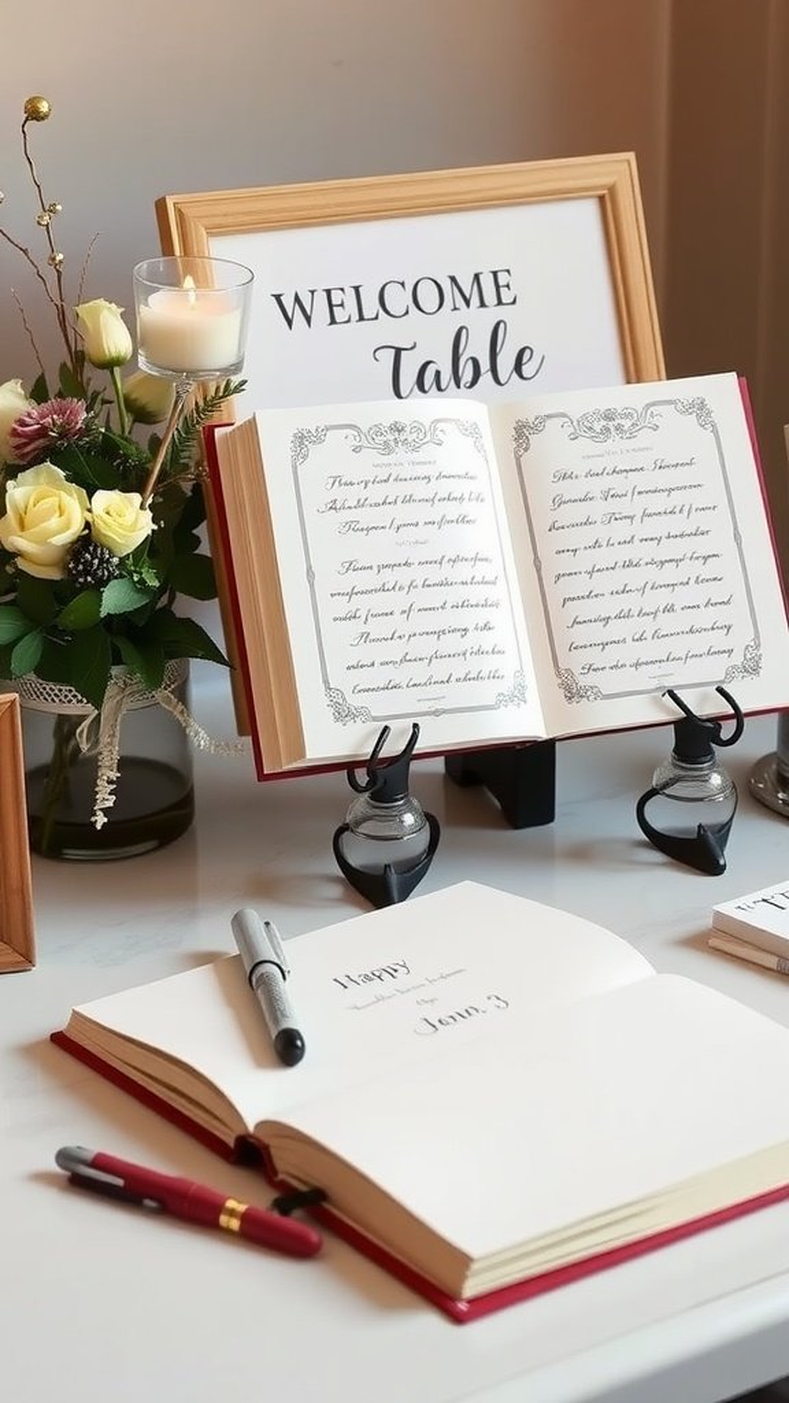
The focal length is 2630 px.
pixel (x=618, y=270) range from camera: 1.61 meters
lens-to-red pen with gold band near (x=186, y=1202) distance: 1.15 meters
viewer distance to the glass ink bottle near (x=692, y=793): 1.48 meters
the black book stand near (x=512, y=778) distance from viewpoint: 1.52 meters
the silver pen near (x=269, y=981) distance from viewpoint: 1.27 meters
